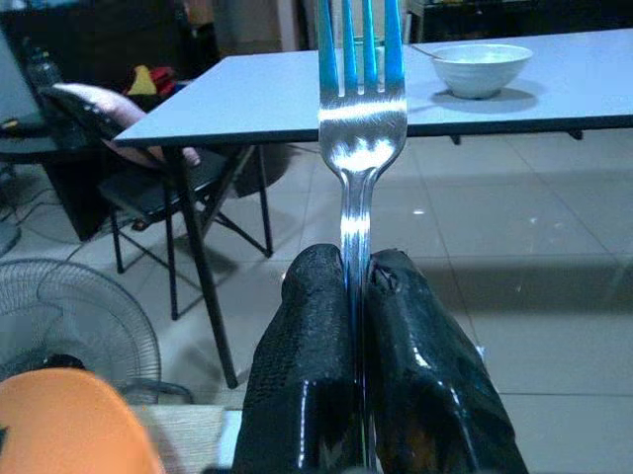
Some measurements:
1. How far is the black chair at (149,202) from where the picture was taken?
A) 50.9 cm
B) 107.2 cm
B
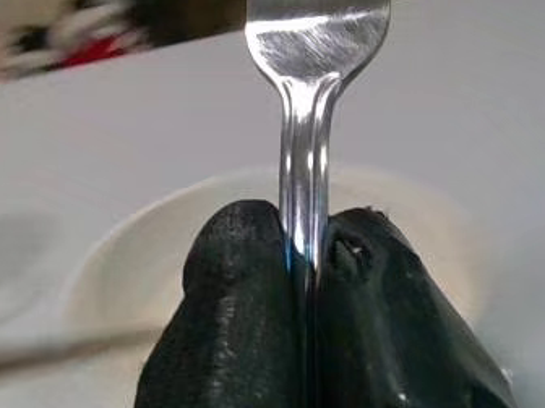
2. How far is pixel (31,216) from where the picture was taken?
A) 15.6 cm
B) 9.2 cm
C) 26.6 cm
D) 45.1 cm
D
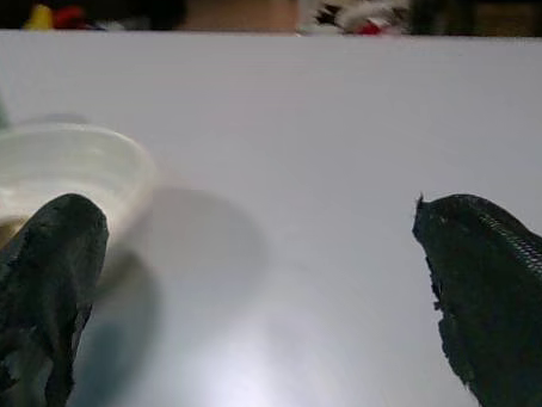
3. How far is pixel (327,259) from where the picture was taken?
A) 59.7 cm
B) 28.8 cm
B
